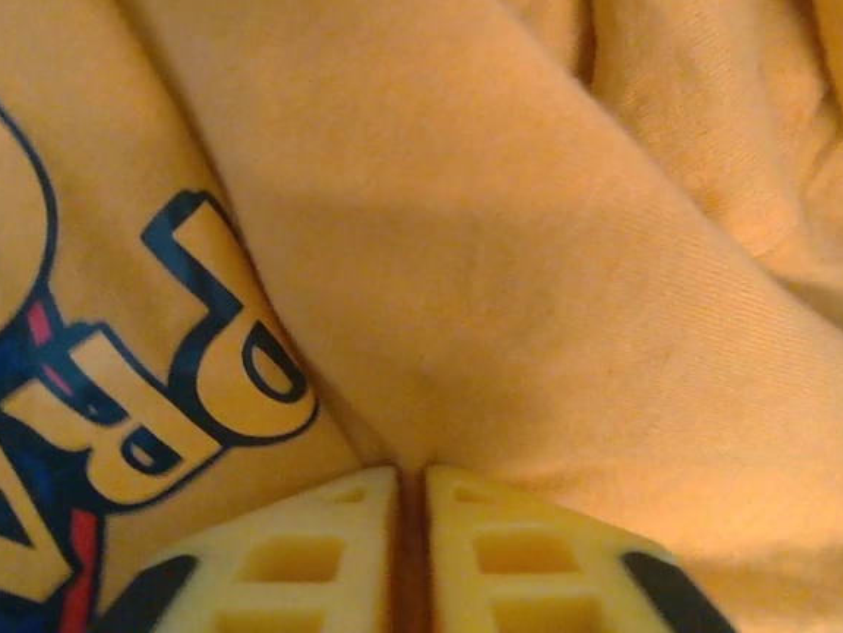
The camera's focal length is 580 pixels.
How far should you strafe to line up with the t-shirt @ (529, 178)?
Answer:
1.6 centimeters to the right
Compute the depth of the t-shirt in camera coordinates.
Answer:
7.4 centimeters
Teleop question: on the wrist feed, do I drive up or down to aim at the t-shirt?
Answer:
Up
